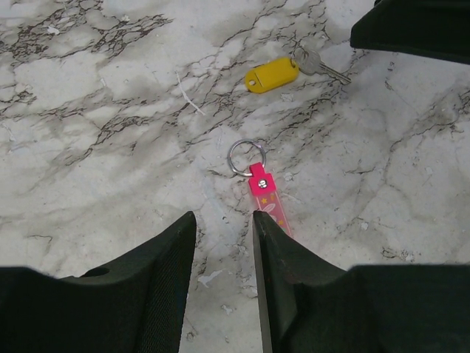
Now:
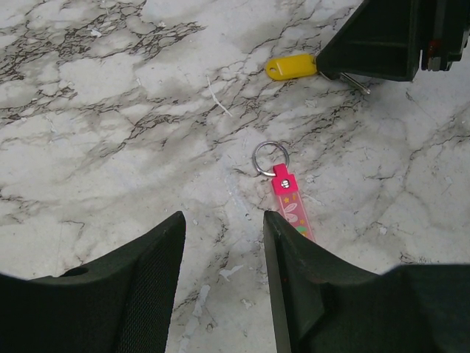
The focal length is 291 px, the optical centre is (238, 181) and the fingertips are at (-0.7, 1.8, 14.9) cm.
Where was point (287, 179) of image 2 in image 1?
[264, 179]
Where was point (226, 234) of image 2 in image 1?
[203, 239]
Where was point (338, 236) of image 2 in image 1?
[318, 234]
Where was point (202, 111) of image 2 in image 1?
[172, 111]
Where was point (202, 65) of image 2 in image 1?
[171, 61]
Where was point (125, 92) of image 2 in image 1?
[89, 93]
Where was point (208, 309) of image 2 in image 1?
[187, 318]
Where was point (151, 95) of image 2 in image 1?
[117, 96]
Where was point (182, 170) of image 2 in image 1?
[154, 175]
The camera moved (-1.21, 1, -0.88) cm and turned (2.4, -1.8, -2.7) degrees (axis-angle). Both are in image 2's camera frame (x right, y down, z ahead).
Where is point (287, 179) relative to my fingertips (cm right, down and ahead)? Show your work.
Same point in image 1: (264, 179)
Lens distortion: small
Corrected for the turn = (264, 179) rotated by (-2.4, 1.8, 2.7) degrees = (273, 193)
Shift in x = 273 - 287 = -14 px
Pixels from centre = 273 - 238 = 35 px
Depth = (focal length * move right - pixels from centre * move ahead) / shift = (291 * (-1.21) - 35 * (-0.88)) / (-14) = (-352.11 - (-30.8)) / (-14) = -321.31 / (-14) = 23.0 cm
Right of the camera = (x - centre x) * depth / focal length = (287 - 238) * 23.0 / 291 = 3.9 cm
Down from the camera = (y - centre y) * depth / focal length = (179 - 181) * 23.0 / 291 = -0.2 cm
Offset = (right, down, depth) - fingertips = (3.9, -0.2, 23.0) - (-0.7, 1.8, 14.9) = (4.6, -2.0, 8.1) cm
Would the fingertips close on that exact spot? no
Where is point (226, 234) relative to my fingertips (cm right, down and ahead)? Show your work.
Same point in image 1: (203, 239)
Lens distortion: small
Corrected for the turn = (203, 239) rotated by (-2.4, 1.8, 2.7) degrees = (209, 250)
Shift in x = 209 - 226 = -17 px
Pixels from centre = 209 - 238 = -29 px
Depth = (focal length * move right - pixels from centre * move ahead) / shift = (291 * (-1.21) - (-29) * (-0.88)) / (-17) = (-352.11 - 25.52) / (-17) = -377.63 / (-17) = 22.2 cm
Right of the camera = (x - centre x) * depth / focal length = (226 - 238) * 22.2 / 291 = -0.9 cm
Down from the camera = (y - centre y) * depth / focal length = (234 - 181) * 22.2 / 291 = 4.0 cm
Offset = (right, down, depth) - fingertips = (-0.9, 4.0, 22.2) - (-0.7, 1.8, 14.9) = (-0.2, 2.2, 7.3) cm
Would the fingertips close on that exact spot? no
